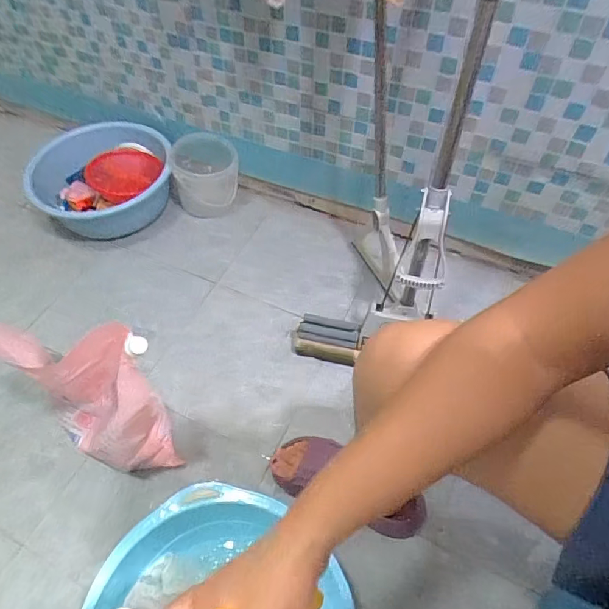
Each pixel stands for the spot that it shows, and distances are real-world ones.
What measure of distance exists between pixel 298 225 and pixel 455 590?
32.71 inches

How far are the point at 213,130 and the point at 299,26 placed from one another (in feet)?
1.206

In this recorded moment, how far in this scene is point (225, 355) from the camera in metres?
0.936

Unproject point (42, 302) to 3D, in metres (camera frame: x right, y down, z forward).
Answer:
(-0.603, -0.005, 1.030)

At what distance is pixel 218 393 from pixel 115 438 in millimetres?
242

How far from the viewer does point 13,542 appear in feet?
2.380

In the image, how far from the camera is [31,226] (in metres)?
1.201

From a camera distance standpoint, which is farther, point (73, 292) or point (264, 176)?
point (264, 176)

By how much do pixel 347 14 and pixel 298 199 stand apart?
44.4 centimetres

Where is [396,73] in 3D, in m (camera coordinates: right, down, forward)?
(0.164, -0.414, 0.834)

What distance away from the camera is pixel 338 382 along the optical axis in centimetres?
90.0

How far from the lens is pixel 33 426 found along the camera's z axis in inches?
32.88

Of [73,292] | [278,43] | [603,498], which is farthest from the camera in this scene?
[73,292]

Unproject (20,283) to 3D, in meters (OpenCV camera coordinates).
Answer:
(-0.667, -0.049, 1.053)

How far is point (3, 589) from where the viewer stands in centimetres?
68.6

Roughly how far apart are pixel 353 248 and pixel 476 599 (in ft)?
2.414

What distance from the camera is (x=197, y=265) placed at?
1094 mm

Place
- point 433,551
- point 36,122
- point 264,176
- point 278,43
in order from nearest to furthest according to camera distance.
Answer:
point 433,551, point 278,43, point 264,176, point 36,122

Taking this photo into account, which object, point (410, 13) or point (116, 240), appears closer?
point (410, 13)

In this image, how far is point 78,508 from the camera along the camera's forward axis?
0.753 metres

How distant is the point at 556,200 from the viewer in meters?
0.875

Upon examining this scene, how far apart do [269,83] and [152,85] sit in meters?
0.355

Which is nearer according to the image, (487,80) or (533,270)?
(487,80)
